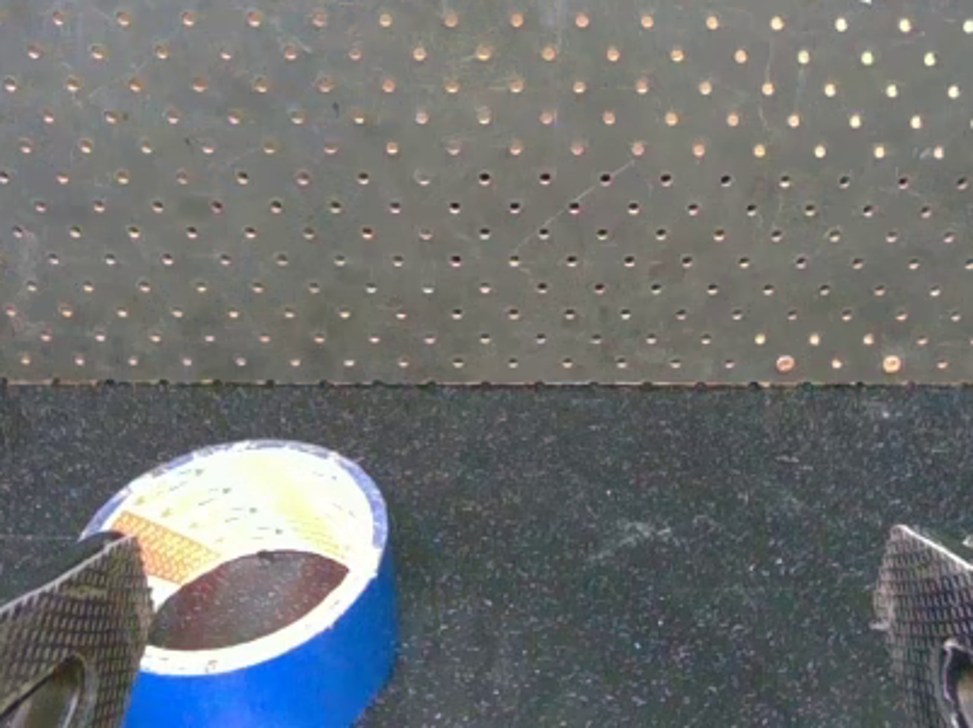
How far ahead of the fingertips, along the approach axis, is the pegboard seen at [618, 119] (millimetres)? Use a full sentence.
To be level with the pegboard seen at [618, 119], the gripper must still advance 250 mm.
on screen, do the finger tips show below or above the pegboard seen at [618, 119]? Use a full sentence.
The finger tips appear below the pegboard seen at [618, 119] in the picture.
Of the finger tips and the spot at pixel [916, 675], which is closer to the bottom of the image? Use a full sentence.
The spot at pixel [916, 675] is closer to the bottom edge than the finger tips.
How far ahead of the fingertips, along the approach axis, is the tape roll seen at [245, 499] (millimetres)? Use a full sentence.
To be level with the tape roll seen at [245, 499], the gripper must still advance 138 mm.
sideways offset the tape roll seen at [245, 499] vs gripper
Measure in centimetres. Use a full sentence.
Centering the tool tip on the tape roll seen at [245, 499] calls for a sideways translation of 9.7 cm to the left.
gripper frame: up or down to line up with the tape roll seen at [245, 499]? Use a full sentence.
In gripper coordinates, pointing straight at the tape roll seen at [245, 499] requires the gripper to move down.
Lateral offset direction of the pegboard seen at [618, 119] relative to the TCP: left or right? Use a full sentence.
In the photo, the pegboard seen at [618, 119] is found to the right of the gripper.
